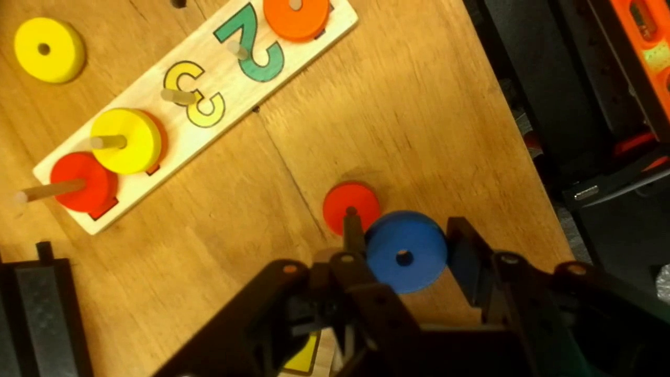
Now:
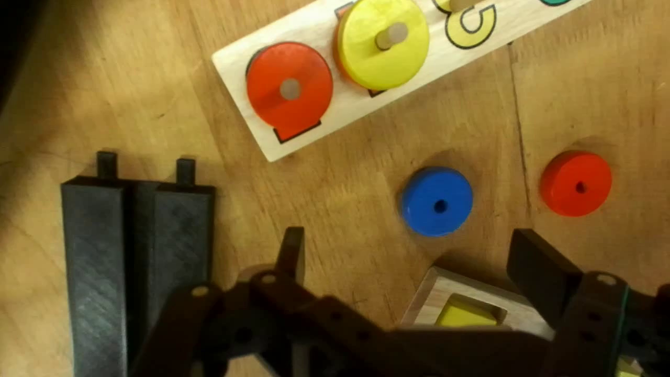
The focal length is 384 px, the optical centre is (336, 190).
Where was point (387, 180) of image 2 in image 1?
[194, 232]
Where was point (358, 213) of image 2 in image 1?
[180, 261]
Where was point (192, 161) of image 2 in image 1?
[47, 242]
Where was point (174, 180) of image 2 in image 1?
[38, 258]
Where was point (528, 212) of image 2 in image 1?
[323, 239]
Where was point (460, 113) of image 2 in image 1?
[236, 171]
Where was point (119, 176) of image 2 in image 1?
[3, 261]
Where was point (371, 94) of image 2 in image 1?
[149, 173]
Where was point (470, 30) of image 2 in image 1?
[207, 113]
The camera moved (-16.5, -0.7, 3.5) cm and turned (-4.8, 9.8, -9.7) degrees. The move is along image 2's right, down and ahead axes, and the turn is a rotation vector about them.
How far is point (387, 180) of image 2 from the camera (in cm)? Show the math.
In image 1: (194, 232)
Lens distortion: small
Without the rotation = (194, 232) rotated by (4.8, -9.8, 9.7) degrees = (111, 170)
Disparity in x = 111 − 387 = -276 px
Pixels from centre = 111 − 336 = -225 px
Depth = (focal length × move right − pixels from centre × move ahead) / disparity = (384 × (-16.5) − (-225) × 3.5) / (-276) = (-6336 − (-787.5)) / (-276) = -5548.5 / (-276) = 20.1 cm
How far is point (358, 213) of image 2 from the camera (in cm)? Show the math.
In image 1: (180, 261)
Lens distortion: small
Without the rotation = (180, 261) rotated by (4.8, -9.8, 9.7) degrees = (91, 198)
Disparity in x = 91 − 358 = -267 px
Pixels from centre = 91 − 336 = -245 px
Depth = (focal length × move right − pixels from centre × move ahead) / disparity = (384 × (-16.5) − (-245) × 3.5) / (-267) = (-6336 − (-857.5)) / (-267) = -5478.5 / (-267) = 20.5 cm
